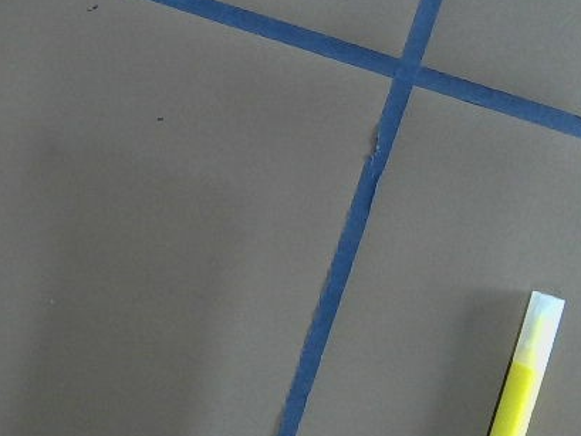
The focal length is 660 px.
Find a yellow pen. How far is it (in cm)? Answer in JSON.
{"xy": [544, 308], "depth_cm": 31.9}
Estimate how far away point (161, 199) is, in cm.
33.1
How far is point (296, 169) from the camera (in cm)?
32.9
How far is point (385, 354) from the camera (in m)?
0.329
